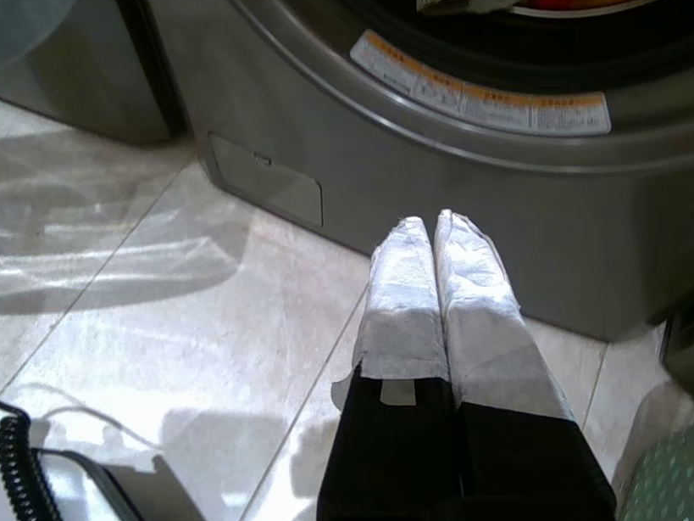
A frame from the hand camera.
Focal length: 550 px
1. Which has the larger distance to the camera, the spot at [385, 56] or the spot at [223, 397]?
the spot at [223, 397]
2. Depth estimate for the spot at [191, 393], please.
69.0 cm
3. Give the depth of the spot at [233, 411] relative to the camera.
68.1 cm
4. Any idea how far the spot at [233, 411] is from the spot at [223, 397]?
2.2 cm
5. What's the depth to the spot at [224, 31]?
52.5 cm
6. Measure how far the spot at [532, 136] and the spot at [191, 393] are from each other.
49.5 cm
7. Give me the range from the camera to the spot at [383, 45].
49.2 cm
